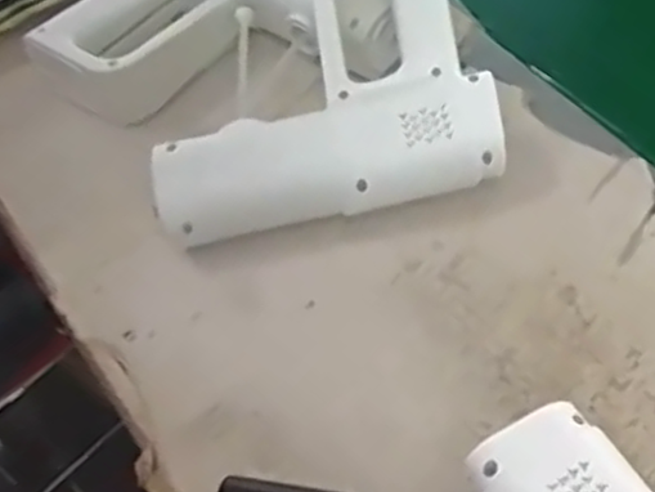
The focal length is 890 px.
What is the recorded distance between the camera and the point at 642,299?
0.504 metres

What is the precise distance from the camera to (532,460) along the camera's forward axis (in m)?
0.402

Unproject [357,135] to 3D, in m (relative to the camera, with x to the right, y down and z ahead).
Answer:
(0.018, -0.066, 0.532)

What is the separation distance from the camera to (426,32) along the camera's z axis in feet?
1.840

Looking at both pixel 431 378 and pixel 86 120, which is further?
pixel 86 120

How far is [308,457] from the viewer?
48.1cm

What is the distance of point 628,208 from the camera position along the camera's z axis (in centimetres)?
53.3

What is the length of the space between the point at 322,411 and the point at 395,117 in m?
0.174

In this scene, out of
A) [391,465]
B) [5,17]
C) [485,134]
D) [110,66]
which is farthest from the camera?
[5,17]

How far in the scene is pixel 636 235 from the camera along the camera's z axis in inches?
20.61

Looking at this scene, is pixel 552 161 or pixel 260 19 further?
pixel 260 19

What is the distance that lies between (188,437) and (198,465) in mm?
16

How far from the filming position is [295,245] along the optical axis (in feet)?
1.826

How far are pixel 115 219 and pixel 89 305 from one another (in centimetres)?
6.1

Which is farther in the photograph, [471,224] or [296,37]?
[296,37]

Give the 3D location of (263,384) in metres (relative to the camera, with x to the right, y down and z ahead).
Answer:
(-0.035, 0.076, 0.509)

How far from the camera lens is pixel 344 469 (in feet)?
1.552

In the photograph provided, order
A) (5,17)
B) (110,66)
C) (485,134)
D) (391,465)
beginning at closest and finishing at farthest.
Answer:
(391,465) < (485,134) < (110,66) < (5,17)

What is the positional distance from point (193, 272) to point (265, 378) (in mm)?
88

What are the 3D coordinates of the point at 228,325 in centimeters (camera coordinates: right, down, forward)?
(-5.7, 4.6, 53.7)

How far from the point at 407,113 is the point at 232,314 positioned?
0.158 metres

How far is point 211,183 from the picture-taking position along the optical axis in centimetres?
54.2

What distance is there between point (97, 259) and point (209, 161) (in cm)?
10.5
